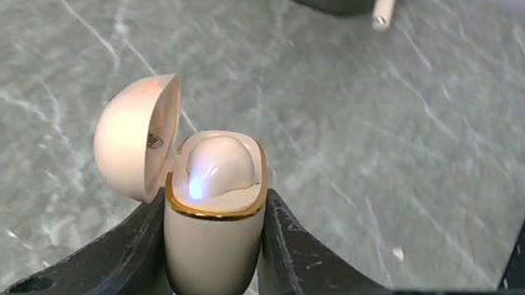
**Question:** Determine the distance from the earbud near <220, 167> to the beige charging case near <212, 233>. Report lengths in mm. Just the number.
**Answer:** 15

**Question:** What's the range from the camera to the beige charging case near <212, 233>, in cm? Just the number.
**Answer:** 9.8

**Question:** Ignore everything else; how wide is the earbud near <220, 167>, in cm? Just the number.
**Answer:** 1.5

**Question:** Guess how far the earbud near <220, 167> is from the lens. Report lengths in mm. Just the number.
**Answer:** 104

